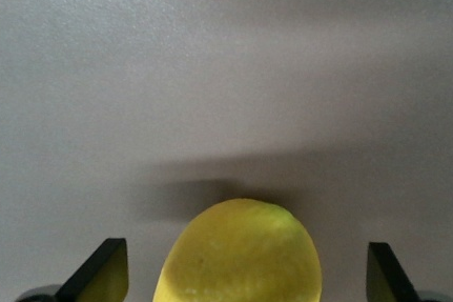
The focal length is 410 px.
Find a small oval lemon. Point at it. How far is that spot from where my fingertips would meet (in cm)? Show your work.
Where the fingertips would meet: at (247, 261), depth ≈ 16.4 cm
Small oval lemon: at (237, 277), depth ≈ 13.6 cm
Ahead = object depth - fingertip depth = 13.6 - 16.4 = -2.8 cm
Right of the fingertips ≈ -0.2 cm
Down from the fingertips ≈ -0.6 cm
Straight-line distance = √(ahead² + right² + down²) = √((-2.8)² + (-0.2)² + (-0.6)²) = 2.9 cm
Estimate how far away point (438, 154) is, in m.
0.18
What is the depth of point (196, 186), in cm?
18.8
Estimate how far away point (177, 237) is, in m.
0.20
